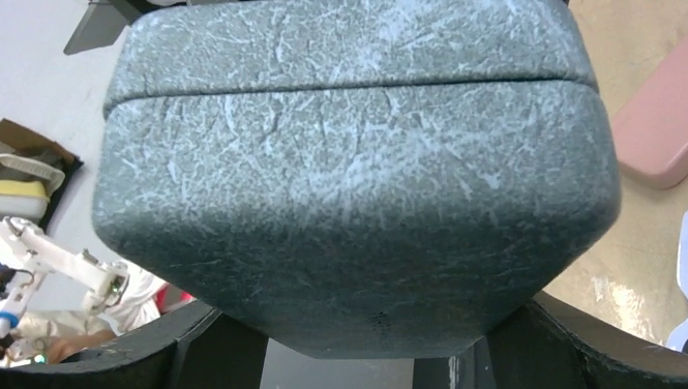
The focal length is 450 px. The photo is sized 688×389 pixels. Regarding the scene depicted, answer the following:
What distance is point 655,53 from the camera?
38.5cm

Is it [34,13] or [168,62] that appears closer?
[168,62]

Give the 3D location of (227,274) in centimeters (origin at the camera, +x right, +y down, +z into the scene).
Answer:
(-1.8, 1.2, 6.9)

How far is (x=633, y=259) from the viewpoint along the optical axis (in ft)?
1.06

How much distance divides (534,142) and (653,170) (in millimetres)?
332

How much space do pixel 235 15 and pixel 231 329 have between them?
0.07 metres

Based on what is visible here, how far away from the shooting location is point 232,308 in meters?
0.09

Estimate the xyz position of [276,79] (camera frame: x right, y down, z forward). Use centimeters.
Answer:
(-0.9, -1.5, 6.0)

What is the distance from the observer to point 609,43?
0.43 m

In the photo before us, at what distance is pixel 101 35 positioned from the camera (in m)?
1.12

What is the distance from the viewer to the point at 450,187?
5.2 centimetres

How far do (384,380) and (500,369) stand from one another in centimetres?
35.8

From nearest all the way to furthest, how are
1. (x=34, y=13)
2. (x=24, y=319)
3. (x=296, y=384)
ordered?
(x=296, y=384), (x=24, y=319), (x=34, y=13)

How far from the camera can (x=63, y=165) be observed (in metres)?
2.25

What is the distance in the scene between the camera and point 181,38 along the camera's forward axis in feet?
0.21

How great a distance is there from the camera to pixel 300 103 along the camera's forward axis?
58mm

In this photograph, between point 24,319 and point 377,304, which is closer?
point 377,304

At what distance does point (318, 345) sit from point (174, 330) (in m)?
0.05

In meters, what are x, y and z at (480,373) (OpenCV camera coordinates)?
(0.118, 0.156, 0.374)

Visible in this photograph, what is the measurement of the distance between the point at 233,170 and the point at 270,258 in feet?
0.04

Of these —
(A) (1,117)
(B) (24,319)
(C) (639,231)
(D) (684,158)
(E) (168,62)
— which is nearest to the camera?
(E) (168,62)

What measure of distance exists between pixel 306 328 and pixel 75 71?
2.80 metres

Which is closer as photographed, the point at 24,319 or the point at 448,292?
the point at 448,292
